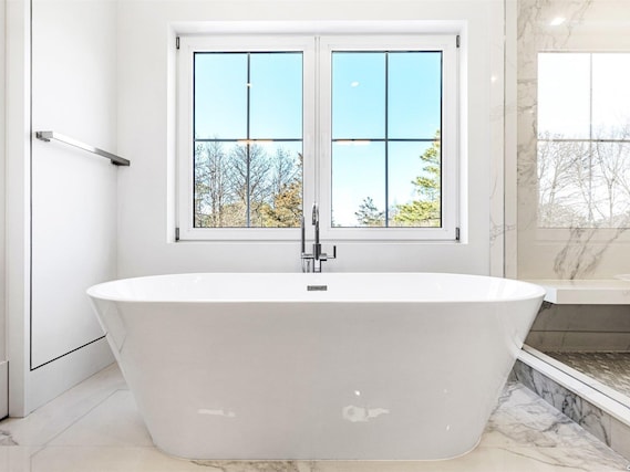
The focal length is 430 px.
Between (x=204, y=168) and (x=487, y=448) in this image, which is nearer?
(x=487, y=448)

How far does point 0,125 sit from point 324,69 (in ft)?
5.15

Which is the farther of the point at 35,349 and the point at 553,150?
the point at 553,150

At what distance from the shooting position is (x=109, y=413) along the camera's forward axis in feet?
5.49

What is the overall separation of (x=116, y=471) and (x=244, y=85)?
1.98 meters

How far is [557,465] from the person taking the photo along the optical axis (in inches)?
52.4

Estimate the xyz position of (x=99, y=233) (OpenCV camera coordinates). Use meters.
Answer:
(-1.07, -0.01, 2.14)

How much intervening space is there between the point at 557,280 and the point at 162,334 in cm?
173

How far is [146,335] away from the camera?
4.00 feet

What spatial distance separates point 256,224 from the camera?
8.16 ft

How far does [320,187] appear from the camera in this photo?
2440 millimetres

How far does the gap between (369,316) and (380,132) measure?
152 cm

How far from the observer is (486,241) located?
89.7 inches

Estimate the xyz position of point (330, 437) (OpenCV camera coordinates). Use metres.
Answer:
(0.05, 0.62, 1.33)

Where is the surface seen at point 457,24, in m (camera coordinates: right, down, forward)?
(0.77, -1.13, 2.34)

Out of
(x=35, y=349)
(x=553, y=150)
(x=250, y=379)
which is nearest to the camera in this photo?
(x=250, y=379)

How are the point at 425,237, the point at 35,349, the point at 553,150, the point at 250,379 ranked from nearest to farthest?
1. the point at 250,379
2. the point at 35,349
3. the point at 553,150
4. the point at 425,237

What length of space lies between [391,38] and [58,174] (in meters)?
1.84

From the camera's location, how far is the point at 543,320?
2.03m

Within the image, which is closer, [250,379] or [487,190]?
[250,379]

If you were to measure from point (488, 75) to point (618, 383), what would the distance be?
1555mm

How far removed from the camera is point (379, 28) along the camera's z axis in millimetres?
2377

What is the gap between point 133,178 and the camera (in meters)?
2.32
